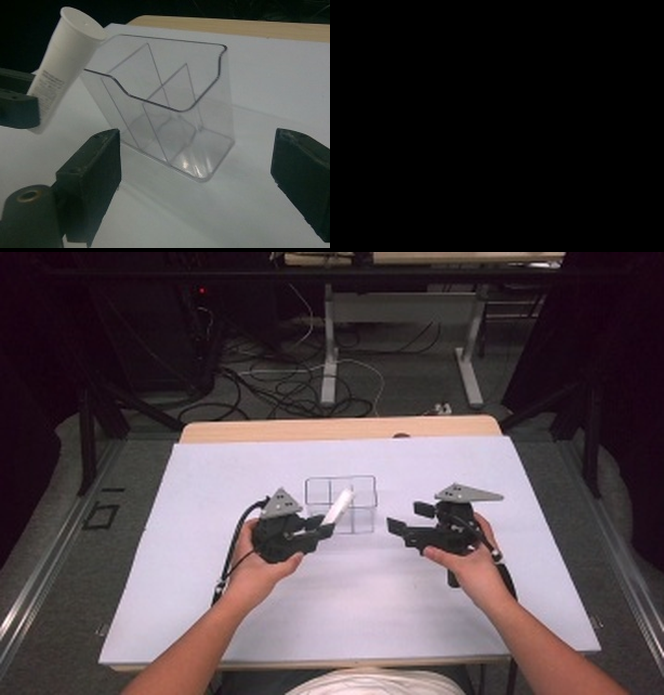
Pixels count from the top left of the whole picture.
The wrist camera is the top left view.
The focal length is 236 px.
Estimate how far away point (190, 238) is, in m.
0.180
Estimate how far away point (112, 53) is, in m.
0.236
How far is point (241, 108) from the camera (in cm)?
26.5
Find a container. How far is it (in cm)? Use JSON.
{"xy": [205, 108], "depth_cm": 16.6}
